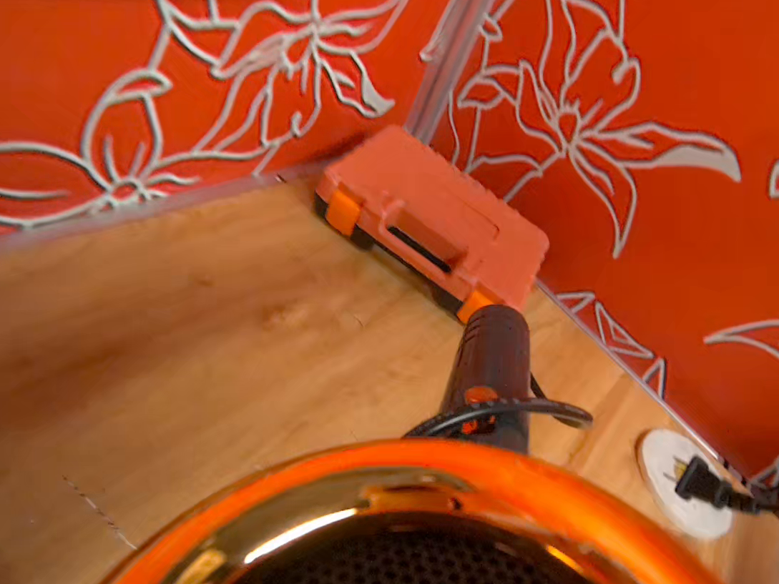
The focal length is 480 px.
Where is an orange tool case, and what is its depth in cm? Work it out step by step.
Location: (393, 195)
Edges: (341, 158), (528, 294)
Span in pixels = √((528 - 341)² + (294 - 158)²) = 231 px
Real span ≈ 26.2 cm
Distance from the camera = focal length × real span / span in pixels = 480 × 26.2 / 231 = 54.4 cm
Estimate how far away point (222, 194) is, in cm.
52.5
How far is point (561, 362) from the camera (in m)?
0.608
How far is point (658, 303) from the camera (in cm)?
67.9
